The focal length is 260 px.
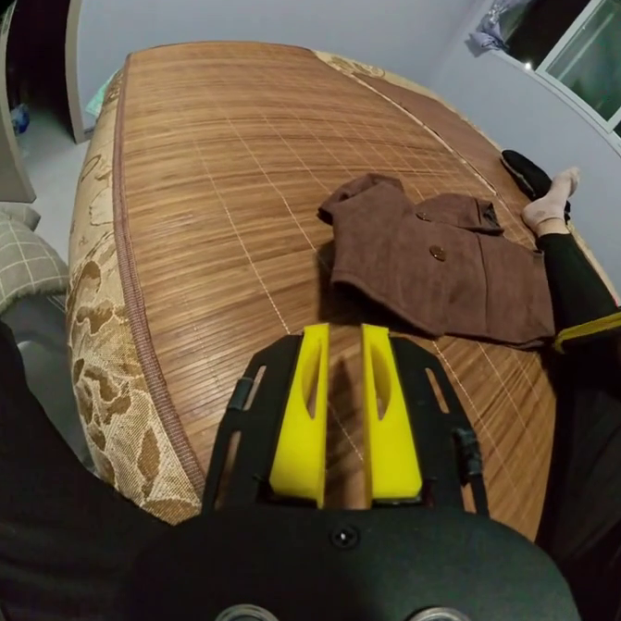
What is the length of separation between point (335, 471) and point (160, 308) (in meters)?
0.191

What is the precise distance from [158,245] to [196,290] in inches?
2.64

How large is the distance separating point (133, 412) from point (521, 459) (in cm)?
41.1

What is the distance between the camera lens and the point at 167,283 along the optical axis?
21.3 centimetres

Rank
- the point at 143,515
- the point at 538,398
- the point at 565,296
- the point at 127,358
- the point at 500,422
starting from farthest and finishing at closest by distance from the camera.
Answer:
the point at 565,296, the point at 538,398, the point at 500,422, the point at 127,358, the point at 143,515

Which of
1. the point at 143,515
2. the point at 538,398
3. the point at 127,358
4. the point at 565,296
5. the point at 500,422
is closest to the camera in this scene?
the point at 143,515

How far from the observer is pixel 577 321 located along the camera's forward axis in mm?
322

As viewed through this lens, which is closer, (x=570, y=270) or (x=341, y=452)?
(x=341, y=452)

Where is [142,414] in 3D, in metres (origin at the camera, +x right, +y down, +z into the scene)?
(-0.126, 0.072, 0.162)

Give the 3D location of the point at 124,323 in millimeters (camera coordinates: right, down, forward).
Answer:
(-156, 7, 189)

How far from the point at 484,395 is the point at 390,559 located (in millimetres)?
285

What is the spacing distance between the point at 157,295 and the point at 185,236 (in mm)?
71

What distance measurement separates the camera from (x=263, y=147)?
0.357 meters

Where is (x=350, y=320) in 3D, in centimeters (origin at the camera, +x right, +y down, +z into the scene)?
(3.8, 0.9, 24.6)

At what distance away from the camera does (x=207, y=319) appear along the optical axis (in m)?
0.208

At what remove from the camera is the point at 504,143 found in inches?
41.49

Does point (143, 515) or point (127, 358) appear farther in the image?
point (127, 358)

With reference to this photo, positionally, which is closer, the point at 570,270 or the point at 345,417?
the point at 345,417

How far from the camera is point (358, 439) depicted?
0.191 meters

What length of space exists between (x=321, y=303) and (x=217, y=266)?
0.103 meters

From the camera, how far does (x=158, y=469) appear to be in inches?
5.79

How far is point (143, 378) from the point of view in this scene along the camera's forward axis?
0.568 ft

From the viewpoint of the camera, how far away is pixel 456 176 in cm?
53.0
